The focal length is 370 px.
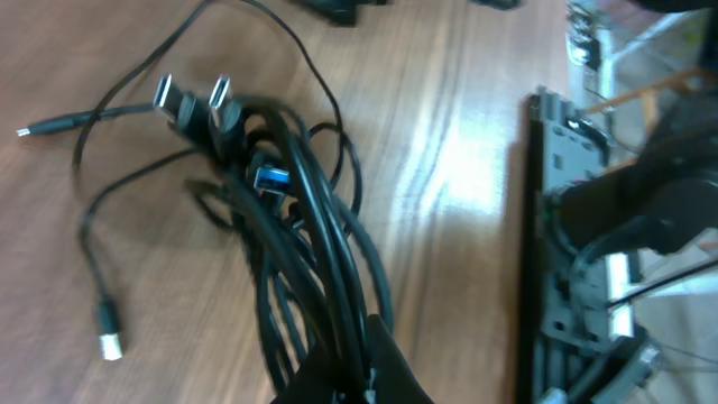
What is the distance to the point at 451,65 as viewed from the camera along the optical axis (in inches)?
14.05

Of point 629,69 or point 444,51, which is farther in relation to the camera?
point 629,69

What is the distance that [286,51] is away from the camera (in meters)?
0.291

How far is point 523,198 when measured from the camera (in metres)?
0.336

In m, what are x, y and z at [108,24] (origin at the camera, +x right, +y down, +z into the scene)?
(-0.171, -0.122, 0.244)

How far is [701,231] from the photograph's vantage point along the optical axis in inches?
8.16

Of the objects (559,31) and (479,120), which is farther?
(559,31)

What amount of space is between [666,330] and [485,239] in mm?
1741

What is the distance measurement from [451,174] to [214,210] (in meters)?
0.192

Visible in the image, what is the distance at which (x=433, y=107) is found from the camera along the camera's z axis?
33.0cm

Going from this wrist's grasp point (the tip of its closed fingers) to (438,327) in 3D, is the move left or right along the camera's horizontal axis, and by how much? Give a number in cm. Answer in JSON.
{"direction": "right", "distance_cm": 5.8}

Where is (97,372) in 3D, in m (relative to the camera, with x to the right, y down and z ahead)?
(-0.135, 0.087, 0.185)

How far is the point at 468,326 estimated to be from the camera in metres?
0.273

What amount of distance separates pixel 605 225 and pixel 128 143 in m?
0.329

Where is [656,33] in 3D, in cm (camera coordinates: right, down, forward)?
(194.0, -111.1, 235.0)

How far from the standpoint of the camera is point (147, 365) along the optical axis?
0.194m

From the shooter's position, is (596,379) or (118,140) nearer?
(118,140)

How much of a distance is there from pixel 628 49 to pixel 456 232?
2.644 m

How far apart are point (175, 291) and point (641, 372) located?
0.322 m

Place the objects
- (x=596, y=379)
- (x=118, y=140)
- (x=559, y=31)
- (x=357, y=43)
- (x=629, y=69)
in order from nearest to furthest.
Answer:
(x=118, y=140) < (x=596, y=379) < (x=357, y=43) < (x=559, y=31) < (x=629, y=69)

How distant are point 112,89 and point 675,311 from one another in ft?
6.847

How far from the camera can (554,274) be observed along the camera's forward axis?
285 millimetres

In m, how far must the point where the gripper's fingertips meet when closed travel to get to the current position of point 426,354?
0.180

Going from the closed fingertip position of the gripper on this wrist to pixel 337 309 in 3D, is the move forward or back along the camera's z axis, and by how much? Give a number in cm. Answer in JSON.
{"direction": "back", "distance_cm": 2.2}

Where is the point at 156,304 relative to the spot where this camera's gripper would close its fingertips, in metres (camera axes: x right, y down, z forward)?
(-0.114, 0.024, 0.109)

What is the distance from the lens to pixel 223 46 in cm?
27.1

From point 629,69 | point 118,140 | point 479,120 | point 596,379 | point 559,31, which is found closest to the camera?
point 118,140
